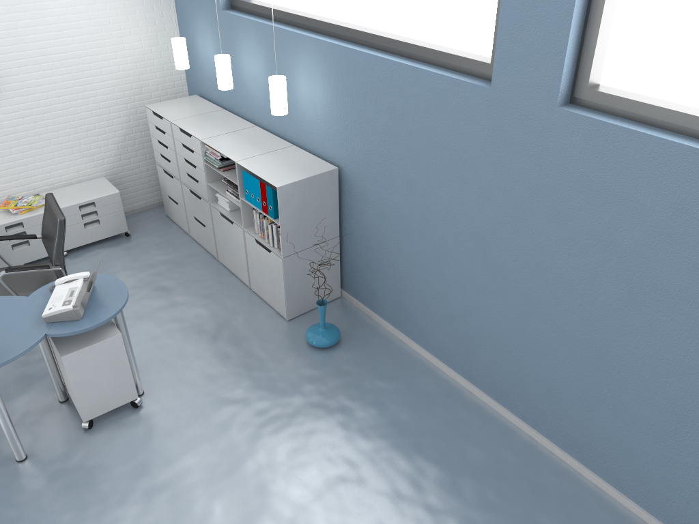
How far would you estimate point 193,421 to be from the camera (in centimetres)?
385

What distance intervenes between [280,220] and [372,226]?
66cm

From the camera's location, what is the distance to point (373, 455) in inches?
142

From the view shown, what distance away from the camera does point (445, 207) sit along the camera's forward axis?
12.0 feet

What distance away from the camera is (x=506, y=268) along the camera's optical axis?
3.43 metres

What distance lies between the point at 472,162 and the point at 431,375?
1576 millimetres

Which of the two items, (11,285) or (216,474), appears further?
(11,285)

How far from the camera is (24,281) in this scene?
4444 mm

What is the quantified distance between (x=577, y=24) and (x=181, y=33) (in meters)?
4.23

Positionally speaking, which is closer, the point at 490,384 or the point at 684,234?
the point at 684,234

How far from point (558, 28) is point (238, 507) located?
2.90 metres

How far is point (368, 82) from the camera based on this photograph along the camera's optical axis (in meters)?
3.84

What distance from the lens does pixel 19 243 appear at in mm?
5259

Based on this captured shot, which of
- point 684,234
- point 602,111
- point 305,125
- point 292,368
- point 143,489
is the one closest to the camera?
point 684,234

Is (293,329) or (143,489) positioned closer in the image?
(143,489)

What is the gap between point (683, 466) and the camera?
2940 millimetres

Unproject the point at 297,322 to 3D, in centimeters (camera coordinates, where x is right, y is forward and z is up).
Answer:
(-40, 471, -47)

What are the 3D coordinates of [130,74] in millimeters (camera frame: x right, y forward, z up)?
(-2059, 5697, 1763)

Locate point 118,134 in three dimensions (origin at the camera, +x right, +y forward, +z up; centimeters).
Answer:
(-224, 586, 124)

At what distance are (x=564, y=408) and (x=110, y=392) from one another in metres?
2.74

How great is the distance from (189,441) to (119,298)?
0.98 metres

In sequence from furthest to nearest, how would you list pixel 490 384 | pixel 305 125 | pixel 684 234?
pixel 305 125
pixel 490 384
pixel 684 234

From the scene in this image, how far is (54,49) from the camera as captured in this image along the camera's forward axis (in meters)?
5.22
